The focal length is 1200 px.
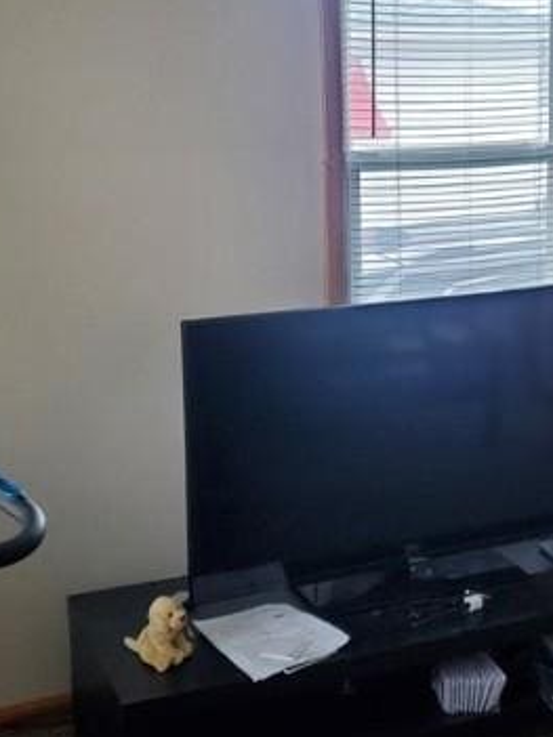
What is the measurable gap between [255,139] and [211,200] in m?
0.19

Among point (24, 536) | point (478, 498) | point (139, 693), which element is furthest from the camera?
point (478, 498)

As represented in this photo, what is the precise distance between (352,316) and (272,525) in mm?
501

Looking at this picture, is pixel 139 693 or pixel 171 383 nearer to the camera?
pixel 139 693

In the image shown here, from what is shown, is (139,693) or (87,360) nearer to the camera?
(139,693)

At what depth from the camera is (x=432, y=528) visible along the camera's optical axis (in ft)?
9.40

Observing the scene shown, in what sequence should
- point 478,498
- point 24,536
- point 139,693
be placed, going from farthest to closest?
1. point 478,498
2. point 139,693
3. point 24,536

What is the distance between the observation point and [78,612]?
287 centimetres

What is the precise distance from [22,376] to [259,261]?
25.1 inches

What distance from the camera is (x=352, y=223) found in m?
3.14

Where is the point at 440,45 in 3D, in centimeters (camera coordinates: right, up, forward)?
(44, 87, 314)

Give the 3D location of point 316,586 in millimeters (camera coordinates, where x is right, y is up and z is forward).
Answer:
(96, -506, 2844)

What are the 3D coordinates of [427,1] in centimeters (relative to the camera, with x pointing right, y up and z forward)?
(40, 98, 310)

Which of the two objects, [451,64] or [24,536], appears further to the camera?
[451,64]

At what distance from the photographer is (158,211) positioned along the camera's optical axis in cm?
291

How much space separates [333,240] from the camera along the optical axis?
309cm

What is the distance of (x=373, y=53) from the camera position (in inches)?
121

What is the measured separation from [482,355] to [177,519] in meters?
0.88

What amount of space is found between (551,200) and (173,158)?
1.13 meters

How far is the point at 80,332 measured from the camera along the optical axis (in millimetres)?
2901

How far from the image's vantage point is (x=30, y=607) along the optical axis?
9.88ft

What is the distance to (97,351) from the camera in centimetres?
293

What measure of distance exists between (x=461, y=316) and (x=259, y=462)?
58cm
